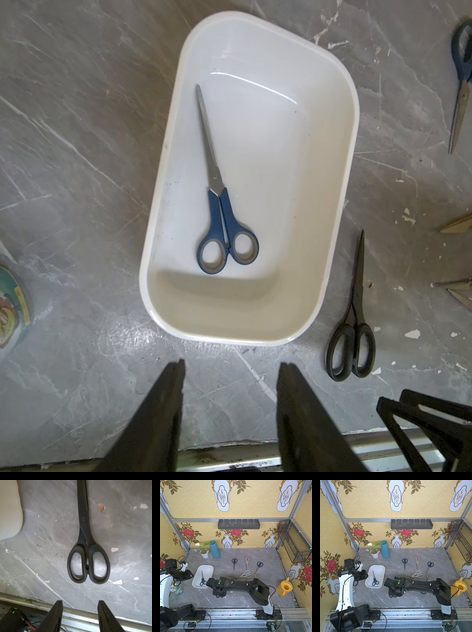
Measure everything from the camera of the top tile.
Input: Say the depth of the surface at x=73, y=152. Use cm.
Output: Maybe 22.9 centimeters.
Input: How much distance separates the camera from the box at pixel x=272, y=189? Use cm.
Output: That's 29.1 centimeters.
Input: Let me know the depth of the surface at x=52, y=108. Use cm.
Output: Looks like 22.1 centimeters.
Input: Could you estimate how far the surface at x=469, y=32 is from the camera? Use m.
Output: 0.354 meters or so.
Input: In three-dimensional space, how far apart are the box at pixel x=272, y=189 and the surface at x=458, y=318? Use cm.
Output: 34.0 centimeters or so.
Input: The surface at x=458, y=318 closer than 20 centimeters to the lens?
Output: nope
